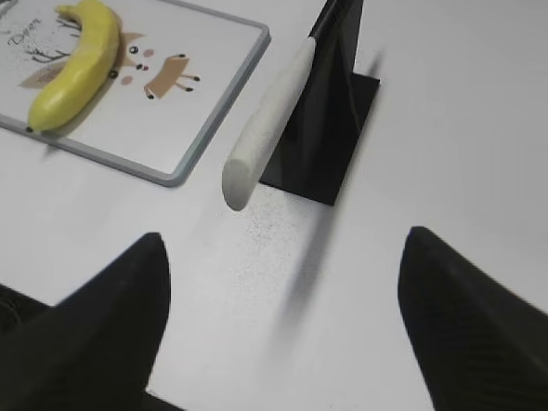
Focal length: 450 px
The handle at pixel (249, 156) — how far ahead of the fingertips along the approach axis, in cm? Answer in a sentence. Ignoring sideways offset, the handle at pixel (249, 156) is ahead of the fingertips along the gripper's axis by 12.8 centimeters.
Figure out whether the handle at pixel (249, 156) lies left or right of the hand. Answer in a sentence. To bring the tool in line with the handle at pixel (249, 156), nudge it left.
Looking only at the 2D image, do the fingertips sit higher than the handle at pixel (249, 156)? No.
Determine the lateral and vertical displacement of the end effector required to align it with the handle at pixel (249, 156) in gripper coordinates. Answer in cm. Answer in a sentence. To line the gripper up with the handle at pixel (249, 156) in its own frame, it should move 1.8 centimeters to the left and 2.1 centimeters down.
